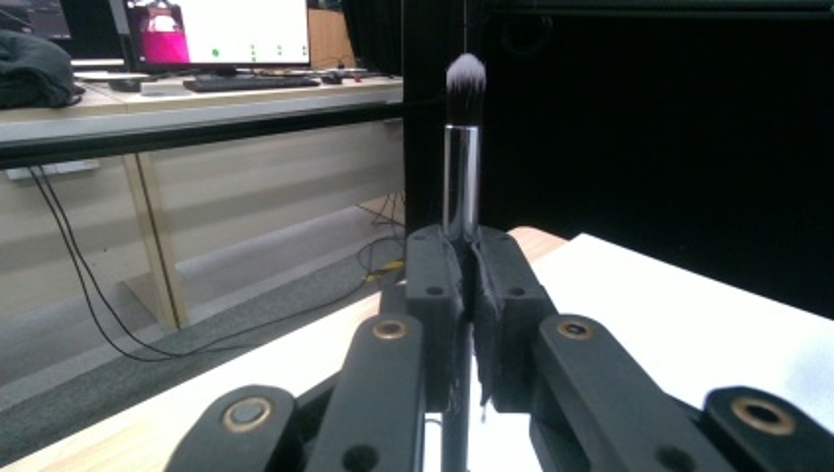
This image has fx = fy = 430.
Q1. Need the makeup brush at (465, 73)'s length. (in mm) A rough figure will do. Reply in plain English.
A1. At full length, the makeup brush at (465, 73) measures close to 41 mm.

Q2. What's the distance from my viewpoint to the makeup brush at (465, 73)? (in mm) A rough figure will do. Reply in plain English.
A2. Relative to the camera, the makeup brush at (465, 73) sits at a depth of 92 mm.

